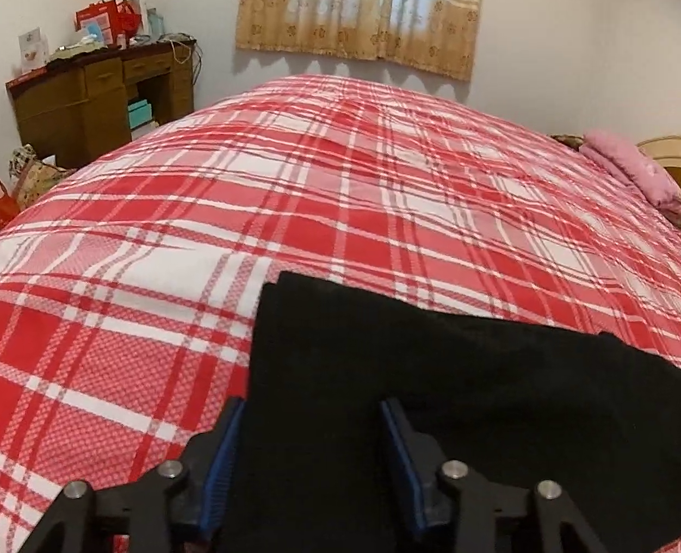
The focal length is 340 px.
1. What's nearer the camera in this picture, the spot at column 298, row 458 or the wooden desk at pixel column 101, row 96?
The spot at column 298, row 458
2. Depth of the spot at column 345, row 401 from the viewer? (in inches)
Approx. 4.4 inches
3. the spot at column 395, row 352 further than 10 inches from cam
No
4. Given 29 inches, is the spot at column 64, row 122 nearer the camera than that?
No
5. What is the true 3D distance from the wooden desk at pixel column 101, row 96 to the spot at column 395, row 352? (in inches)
Approx. 67.2 inches
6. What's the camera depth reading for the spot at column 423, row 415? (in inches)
Approx. 4.6 inches
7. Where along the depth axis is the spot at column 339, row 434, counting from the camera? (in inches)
Approx. 4.1 inches
